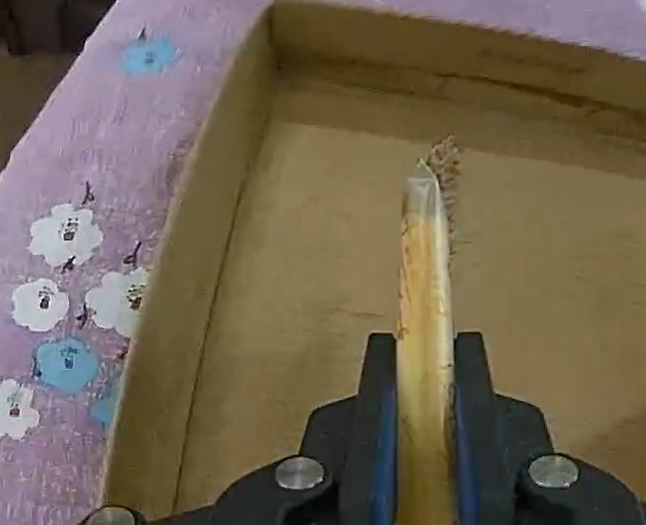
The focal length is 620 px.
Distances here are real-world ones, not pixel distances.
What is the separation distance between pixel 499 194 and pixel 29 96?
56.1 cm

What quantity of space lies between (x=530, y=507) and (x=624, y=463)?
120 mm

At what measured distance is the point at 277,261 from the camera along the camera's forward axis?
7.79 inches

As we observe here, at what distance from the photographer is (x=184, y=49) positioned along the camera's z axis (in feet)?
0.77

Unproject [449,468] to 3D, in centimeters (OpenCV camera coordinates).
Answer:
(2.0, 3.4, 9.7)

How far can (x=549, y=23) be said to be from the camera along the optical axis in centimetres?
26.6

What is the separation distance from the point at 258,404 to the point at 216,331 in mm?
26

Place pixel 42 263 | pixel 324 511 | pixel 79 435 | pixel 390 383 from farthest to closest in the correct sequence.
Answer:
1. pixel 42 263
2. pixel 79 435
3. pixel 390 383
4. pixel 324 511

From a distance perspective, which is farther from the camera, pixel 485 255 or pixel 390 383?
pixel 485 255

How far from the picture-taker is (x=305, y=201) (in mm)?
210

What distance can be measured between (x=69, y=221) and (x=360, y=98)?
0.12 meters

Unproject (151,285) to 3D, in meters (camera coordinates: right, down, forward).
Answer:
(-0.044, 0.006, 0.153)

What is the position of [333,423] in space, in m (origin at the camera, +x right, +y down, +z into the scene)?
(0.001, 0.026, 0.098)

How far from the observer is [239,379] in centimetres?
17.8

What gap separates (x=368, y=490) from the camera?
0.264ft

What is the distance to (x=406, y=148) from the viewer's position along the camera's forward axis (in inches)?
8.77

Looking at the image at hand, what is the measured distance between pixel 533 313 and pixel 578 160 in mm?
71

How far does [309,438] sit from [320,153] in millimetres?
142

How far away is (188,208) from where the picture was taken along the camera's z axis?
0.17 meters

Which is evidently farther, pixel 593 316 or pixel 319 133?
pixel 319 133

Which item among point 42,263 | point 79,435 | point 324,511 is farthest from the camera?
point 42,263

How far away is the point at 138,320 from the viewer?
149 mm

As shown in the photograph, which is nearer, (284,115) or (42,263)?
(42,263)
